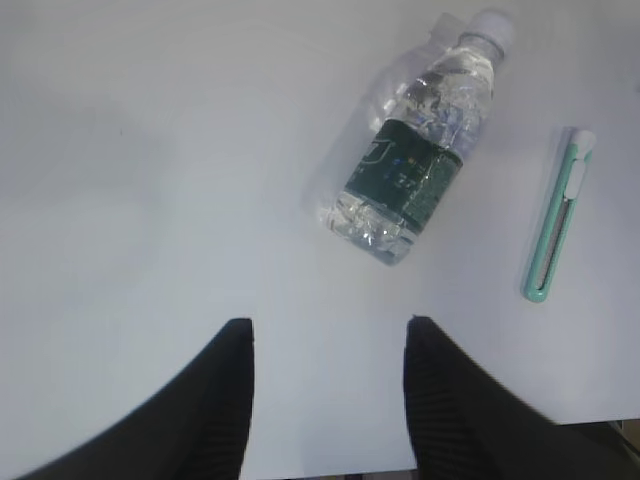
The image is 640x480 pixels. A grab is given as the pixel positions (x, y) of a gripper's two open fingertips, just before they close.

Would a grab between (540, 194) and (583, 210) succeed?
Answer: Yes

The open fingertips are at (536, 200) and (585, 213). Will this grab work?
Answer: Yes

